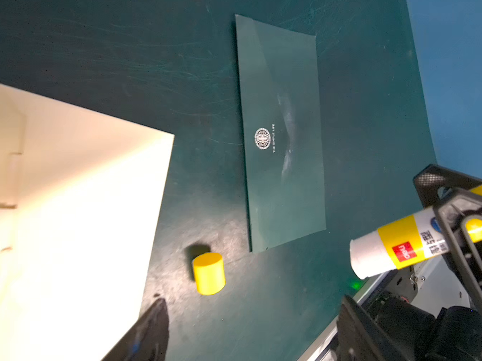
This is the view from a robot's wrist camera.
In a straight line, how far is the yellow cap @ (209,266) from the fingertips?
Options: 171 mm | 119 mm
119 mm
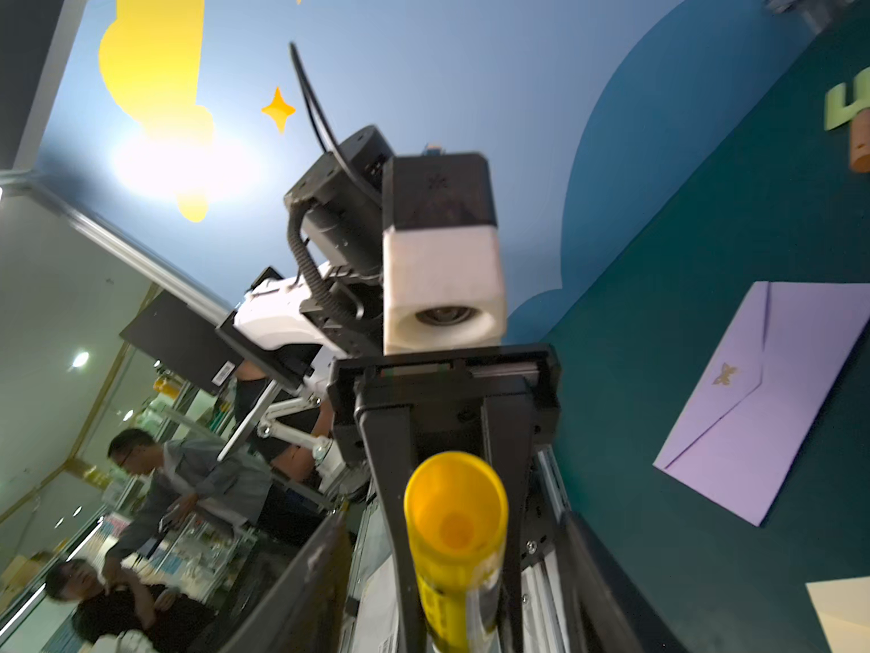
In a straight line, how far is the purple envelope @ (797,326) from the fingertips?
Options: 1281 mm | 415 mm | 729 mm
415 mm
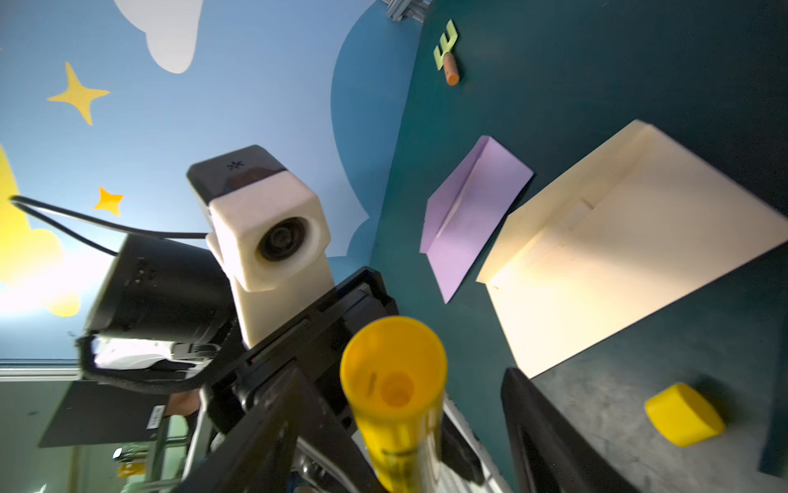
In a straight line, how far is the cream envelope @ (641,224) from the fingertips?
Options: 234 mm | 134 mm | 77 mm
234 mm
